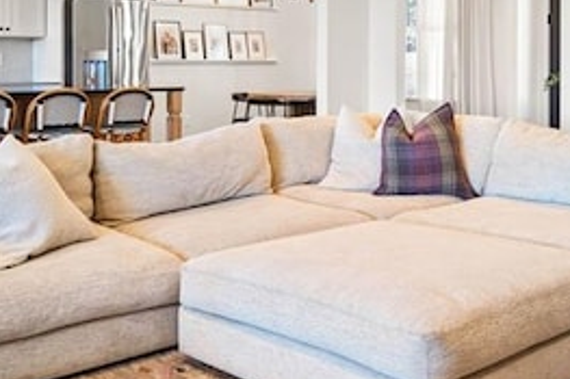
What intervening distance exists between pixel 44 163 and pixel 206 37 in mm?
6601

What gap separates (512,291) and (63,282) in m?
1.46

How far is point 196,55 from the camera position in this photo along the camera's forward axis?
9.75m

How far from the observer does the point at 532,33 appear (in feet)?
30.9

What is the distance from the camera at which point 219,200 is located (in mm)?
4061

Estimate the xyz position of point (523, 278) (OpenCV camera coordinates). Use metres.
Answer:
(0.75, 0.27, 2.66)

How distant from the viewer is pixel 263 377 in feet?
9.19

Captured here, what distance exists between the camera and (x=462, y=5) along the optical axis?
32.3ft

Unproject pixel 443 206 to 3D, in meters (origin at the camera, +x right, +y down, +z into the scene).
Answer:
(0.76, 0.08, 4.04)

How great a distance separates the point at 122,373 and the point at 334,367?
2.84 ft

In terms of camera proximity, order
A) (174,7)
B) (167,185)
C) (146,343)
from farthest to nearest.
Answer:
(174,7) > (167,185) > (146,343)

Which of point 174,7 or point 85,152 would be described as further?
point 174,7

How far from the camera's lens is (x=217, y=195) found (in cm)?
404

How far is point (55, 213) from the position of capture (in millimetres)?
3165

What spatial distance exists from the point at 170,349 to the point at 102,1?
5.91m

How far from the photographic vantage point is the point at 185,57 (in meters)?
9.62

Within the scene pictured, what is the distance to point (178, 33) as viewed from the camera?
9.55 metres

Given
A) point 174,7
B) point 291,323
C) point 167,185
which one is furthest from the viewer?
point 174,7

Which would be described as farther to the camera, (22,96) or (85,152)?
(22,96)

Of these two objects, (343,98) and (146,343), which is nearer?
(146,343)

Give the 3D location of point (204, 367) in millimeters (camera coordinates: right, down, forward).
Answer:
(-282, 619, 3081)

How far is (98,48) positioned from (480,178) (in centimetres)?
524

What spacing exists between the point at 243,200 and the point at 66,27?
492 cm
